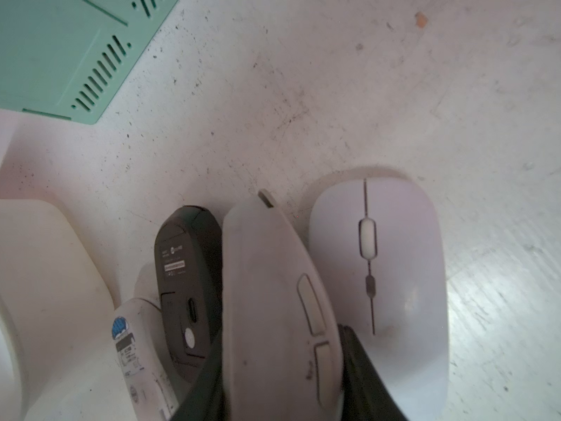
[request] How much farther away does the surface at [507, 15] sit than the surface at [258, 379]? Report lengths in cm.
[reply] Around 2.6 cm.
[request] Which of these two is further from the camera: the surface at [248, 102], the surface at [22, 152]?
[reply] The surface at [22, 152].
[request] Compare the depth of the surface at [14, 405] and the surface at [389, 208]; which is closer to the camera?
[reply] The surface at [389, 208].
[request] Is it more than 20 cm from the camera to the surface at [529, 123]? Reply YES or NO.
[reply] NO.
